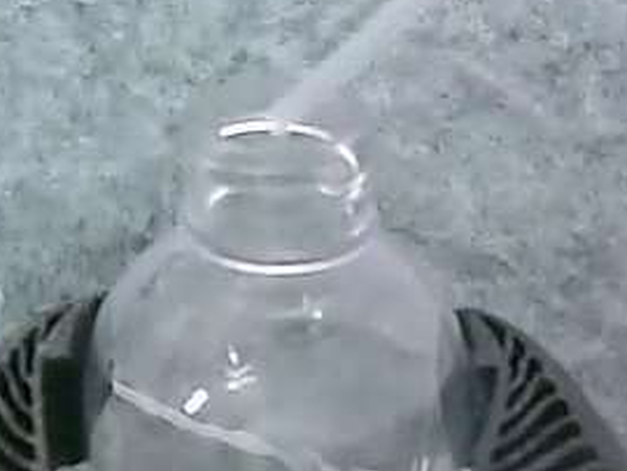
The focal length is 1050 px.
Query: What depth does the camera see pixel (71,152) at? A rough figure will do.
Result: 26 centimetres
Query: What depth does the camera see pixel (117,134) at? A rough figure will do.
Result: 26 centimetres
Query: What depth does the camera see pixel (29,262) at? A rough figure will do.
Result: 24 centimetres
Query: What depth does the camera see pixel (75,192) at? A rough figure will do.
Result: 25 centimetres
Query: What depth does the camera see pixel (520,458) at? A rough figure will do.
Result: 11 centimetres
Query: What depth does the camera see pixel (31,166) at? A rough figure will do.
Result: 26 centimetres
